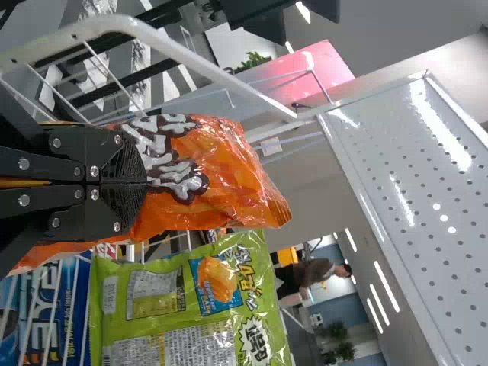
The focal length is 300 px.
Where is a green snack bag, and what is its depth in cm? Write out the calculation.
Location: (199, 306)
Edge pixels: (89, 309), (276, 297)
Span in the image = sqrt((276 - 89)^2 + (309 - 297)^2) = 187 px
Actual span: about 21.6 cm
Depth = focal length * actual span / span in the image = 300 * 21.6 / 187 = 34.7 cm
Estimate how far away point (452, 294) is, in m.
0.300
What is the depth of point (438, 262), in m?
0.319
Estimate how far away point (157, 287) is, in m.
0.333
